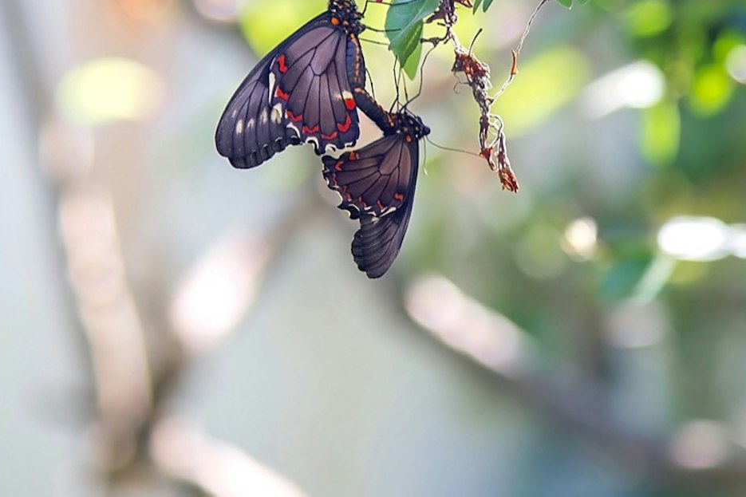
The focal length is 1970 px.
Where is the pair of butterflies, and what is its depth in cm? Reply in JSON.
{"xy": [331, 125], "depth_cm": 42.8}
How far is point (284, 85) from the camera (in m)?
0.434
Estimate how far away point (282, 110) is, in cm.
43.6
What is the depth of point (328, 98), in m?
0.430
